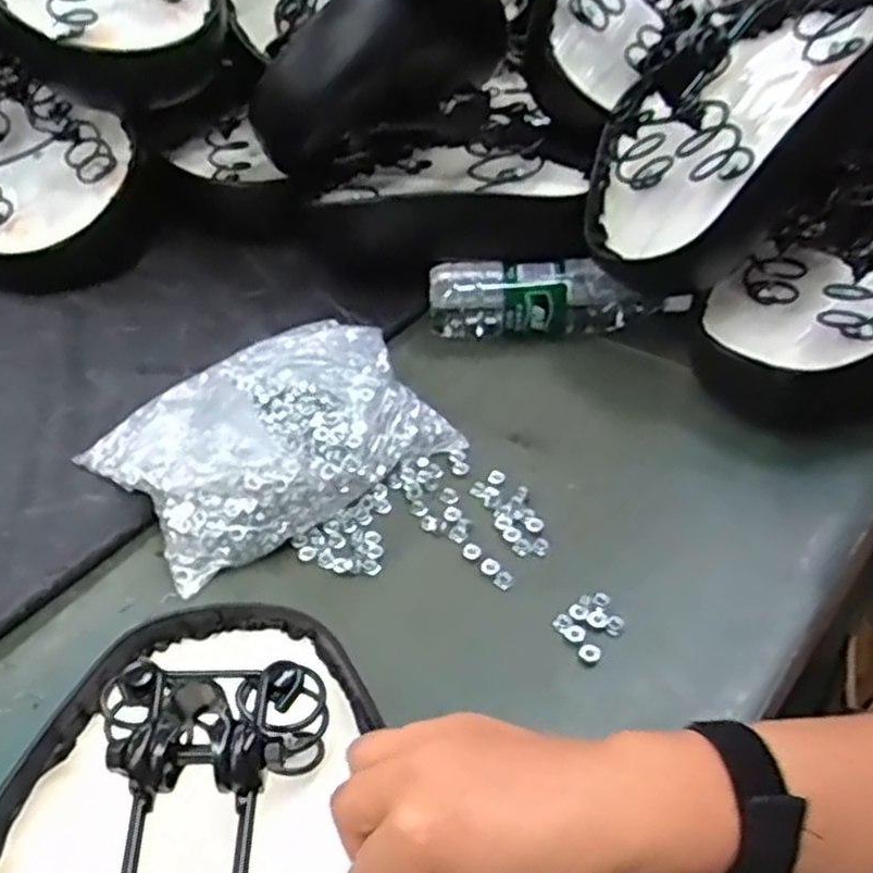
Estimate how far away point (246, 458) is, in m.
0.621
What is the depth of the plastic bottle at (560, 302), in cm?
74.6
